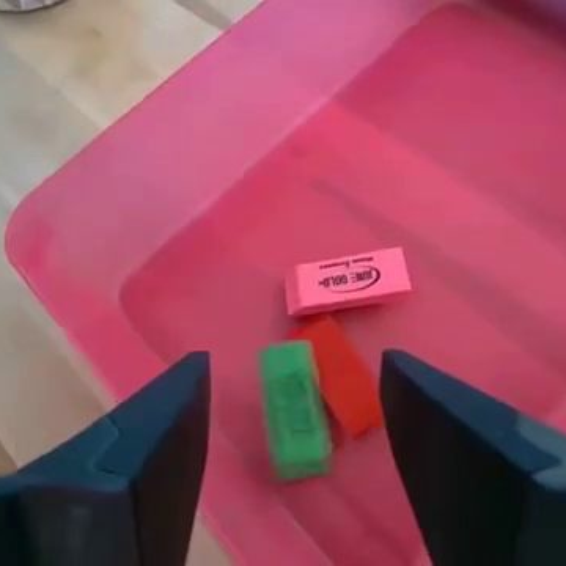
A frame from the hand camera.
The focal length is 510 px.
Input: Give me the width of the small green block, please.
A: 33mm
B: 22mm
C: 71mm
D: 48mm
Output: B
Input: In the real world, how long is the small green block?
A: 51mm
B: 109mm
Output: A
Input: Give me the range from the camera to the small green block.
A: 112mm
B: 333mm
C: 65mm
D: 193mm
Output: D
